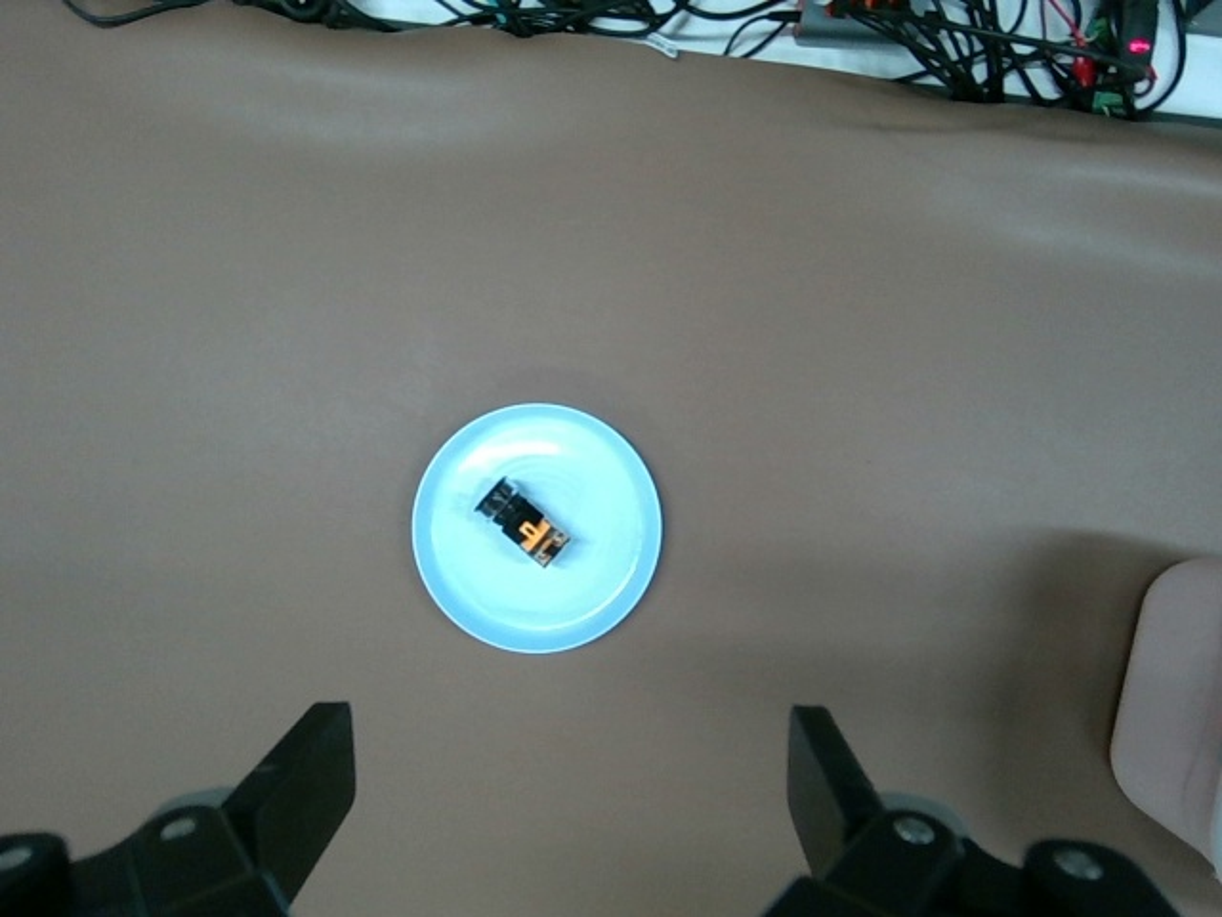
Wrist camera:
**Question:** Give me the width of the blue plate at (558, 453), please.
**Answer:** ~0.19 metres

